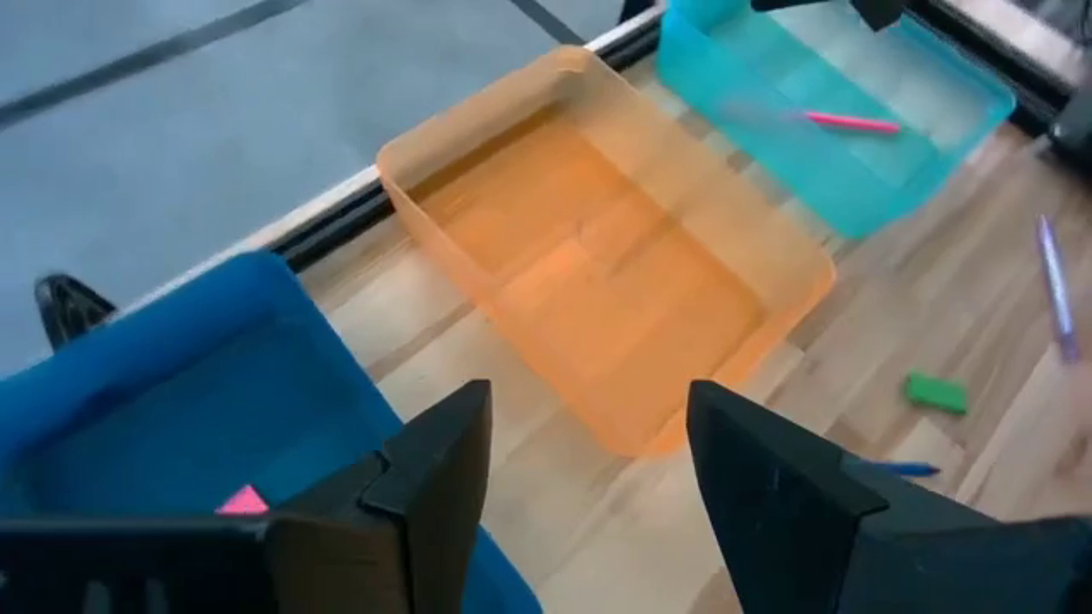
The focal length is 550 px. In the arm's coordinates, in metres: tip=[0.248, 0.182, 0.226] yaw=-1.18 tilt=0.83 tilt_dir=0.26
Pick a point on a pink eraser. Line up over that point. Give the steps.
Pink eraser: at (248, 497)
Going straight down, the gripper lands at: (510, 530)
Gap right in the image ≈ -0.148 m
Gap up in the image ≈ 0.014 m
Image right, in the arm's axes = (cos(yaw), sin(yaw)) = (cos(-1.18), sin(-1.18)) = (0.381, -0.925)
Image up, in the arm's axes = (-sin(yaw), cos(yaw)) = (0.925, 0.381)
Move = gap right × image right + gap up × image up = -0.148 × (0.381, -0.925) + 0.014 × (0.925, 0.381) = (-0.043, 0.142) m
Goal = tip + move = (0.248, 0.182) + (-0.043, 0.142) = (0.205, 0.324) m
Distance to move = √((-0.043)² + 0.142²) = 0.148 m
Already lined up (within 0.02 m)? 0.148 ≥ 0.02, so no
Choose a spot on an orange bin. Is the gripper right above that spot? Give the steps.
Orange bin: at (627, 256)
Going straight down, the gripper lands at: (510, 530)
Gap right in the image ≈ 0.081 m
Gap up in the image ≈ 0.193 m
Image right, in the arm's axes = (cos(yaw), sin(yaw)) = (cos(-1.18), sin(-1.18)) = (0.381, -0.925)
Image up, in the arm's axes = (-sin(yaw), cos(yaw)) = (0.925, 0.381)
Move = gap right × image right + gap up × image up = 0.081 × (0.381, -0.925) + 0.193 × (0.925, 0.381) = (0.209, -0.001) m
Goal = tip + move = (0.248, 0.182) + (0.209, -0.001) = (0.457, 0.181) m
Distance to move = √(0.209² + (-0.001)²) = 0.209 m
Lined up (within 0.02 m)? 0.209 ≥ 0.02, so no
